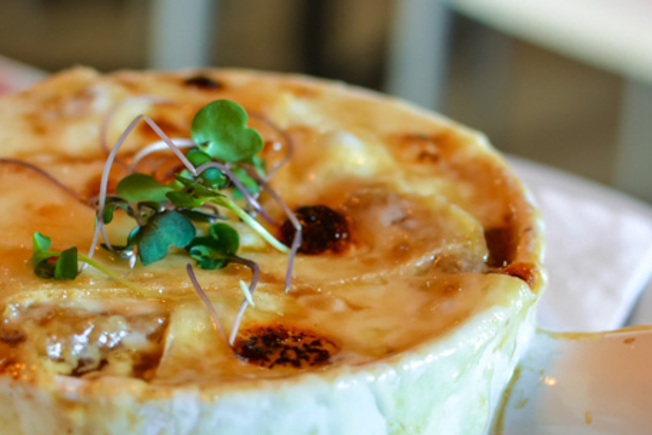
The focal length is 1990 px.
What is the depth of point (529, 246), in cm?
33.8
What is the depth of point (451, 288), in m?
0.325
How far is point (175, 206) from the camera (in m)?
0.339
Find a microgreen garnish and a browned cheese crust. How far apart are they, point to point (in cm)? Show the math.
Microgreen garnish: at (185, 203), depth ~ 33.7 cm
Browned cheese crust: at (152, 326), depth ~ 31.3 cm
Gap in the image plane ~ 2.1 cm
Depth gap = 33.7 - 31.3 = 2.4 cm
Distance = sqrt(gap in the image plane**2 + depth gap**2) = sqrt(2.1**2 + 2.4**2) = 3.2 cm
